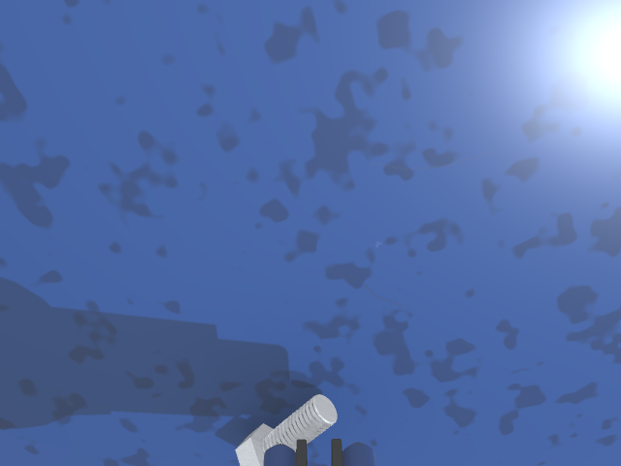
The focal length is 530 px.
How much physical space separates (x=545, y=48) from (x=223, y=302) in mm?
81

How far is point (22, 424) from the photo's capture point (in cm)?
13.7

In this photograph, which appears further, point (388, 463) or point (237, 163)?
point (388, 463)

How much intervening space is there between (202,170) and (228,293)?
0.030 m

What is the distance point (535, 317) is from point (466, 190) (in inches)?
1.51

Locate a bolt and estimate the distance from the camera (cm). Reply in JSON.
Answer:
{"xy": [288, 431], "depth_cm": 12.8}

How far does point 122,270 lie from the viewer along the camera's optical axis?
0.370 feet

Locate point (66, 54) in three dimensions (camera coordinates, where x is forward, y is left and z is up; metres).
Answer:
(0.090, 0.042, 0.030)

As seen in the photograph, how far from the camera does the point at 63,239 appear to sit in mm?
109

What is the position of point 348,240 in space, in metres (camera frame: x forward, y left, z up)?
(0.110, -0.008, -0.002)

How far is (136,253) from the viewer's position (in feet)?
0.364

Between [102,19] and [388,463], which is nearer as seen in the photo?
[102,19]

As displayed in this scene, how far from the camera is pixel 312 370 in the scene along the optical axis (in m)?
0.128

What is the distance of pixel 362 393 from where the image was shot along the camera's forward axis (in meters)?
0.133

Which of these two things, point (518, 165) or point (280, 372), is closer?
point (518, 165)

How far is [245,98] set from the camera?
0.095 m

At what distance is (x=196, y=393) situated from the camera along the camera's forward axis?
132 mm

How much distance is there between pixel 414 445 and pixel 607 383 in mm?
51
